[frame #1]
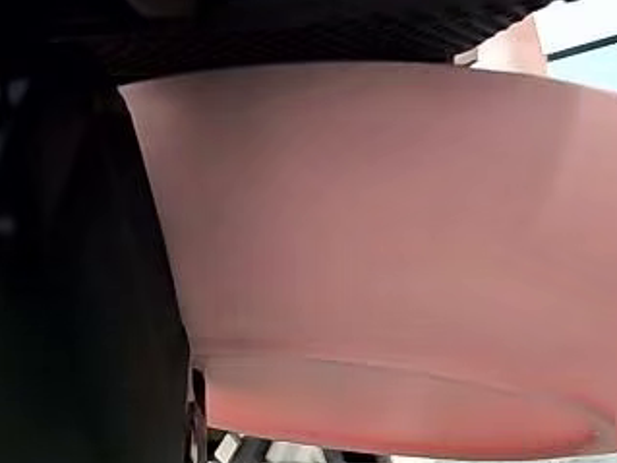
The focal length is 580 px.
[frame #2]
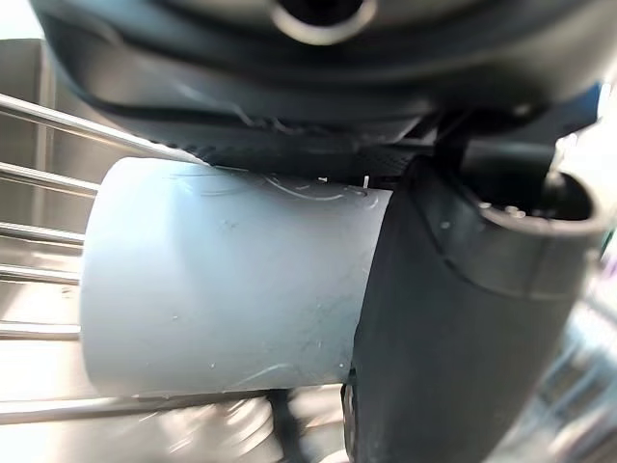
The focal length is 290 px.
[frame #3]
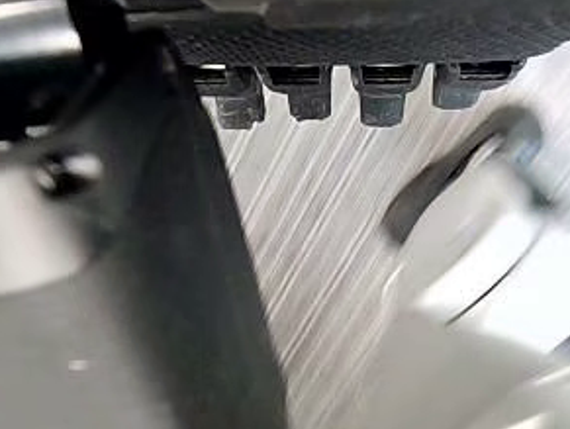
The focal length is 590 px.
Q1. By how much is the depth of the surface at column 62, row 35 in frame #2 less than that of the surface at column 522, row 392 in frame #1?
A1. 7.4 centimetres.

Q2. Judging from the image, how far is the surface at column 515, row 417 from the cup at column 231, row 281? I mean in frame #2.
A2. About 6.9 centimetres.

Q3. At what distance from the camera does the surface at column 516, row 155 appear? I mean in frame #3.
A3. About 54.1 centimetres.

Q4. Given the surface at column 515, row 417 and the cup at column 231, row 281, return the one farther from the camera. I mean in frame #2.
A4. The cup at column 231, row 281.

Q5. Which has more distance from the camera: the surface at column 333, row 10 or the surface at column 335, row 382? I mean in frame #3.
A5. The surface at column 335, row 382.

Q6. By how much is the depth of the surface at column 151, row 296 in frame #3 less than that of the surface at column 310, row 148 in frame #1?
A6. 2.7 centimetres.

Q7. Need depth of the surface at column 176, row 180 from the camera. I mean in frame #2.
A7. About 8.1 centimetres.

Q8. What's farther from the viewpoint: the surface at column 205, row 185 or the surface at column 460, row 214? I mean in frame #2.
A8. The surface at column 205, row 185.

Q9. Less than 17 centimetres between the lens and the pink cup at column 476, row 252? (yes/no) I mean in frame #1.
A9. Yes.

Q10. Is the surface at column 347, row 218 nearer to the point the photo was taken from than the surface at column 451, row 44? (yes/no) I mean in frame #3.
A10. No.

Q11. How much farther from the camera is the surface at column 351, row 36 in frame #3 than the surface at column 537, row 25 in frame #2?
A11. 4.9 centimetres.

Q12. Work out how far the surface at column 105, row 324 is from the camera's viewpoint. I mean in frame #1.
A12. About 6.2 centimetres.

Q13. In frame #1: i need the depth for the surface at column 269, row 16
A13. About 6.3 centimetres.

